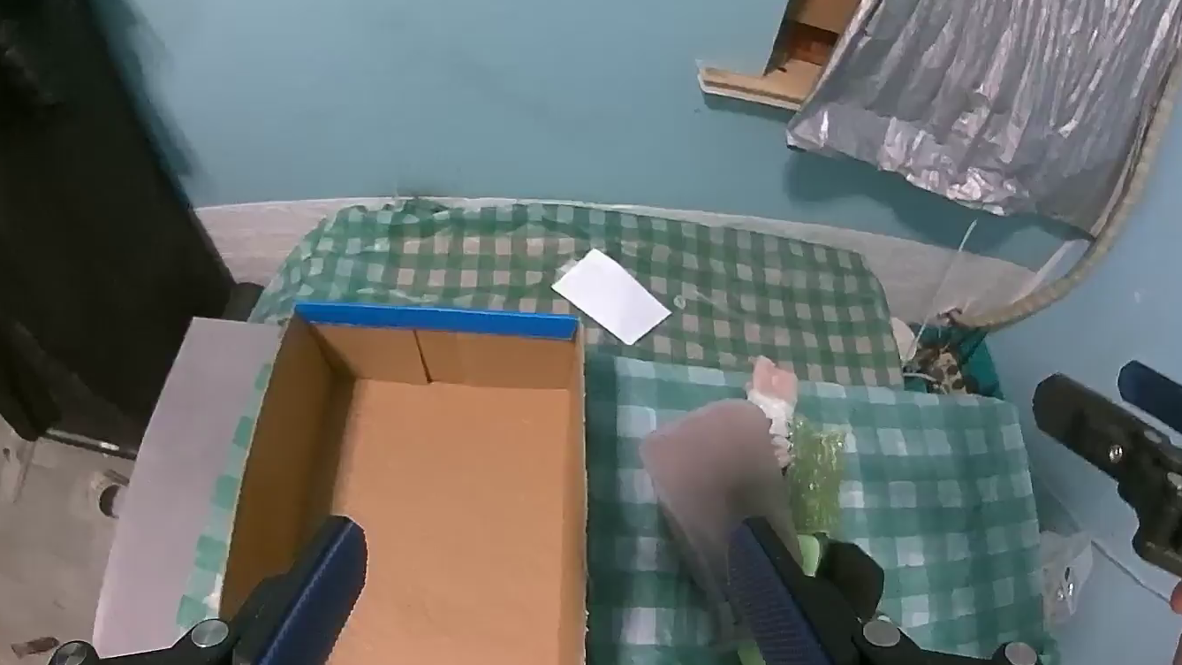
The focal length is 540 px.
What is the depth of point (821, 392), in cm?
50.1
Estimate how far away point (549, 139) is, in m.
0.88
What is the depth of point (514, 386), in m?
0.48
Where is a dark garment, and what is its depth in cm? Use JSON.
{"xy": [93, 232], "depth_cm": 66.8}
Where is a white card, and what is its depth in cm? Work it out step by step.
Pixel: (598, 284)
Opposite edges: (573, 267), (650, 328)
Span in the image = sqrt((650 - 573)^2 + (328 - 267)^2) = 98 px
Actual span ≈ 18.2 cm
Depth = focal length * actual span / span in the image = 540 * 18.2 / 98 = 100.3 cm
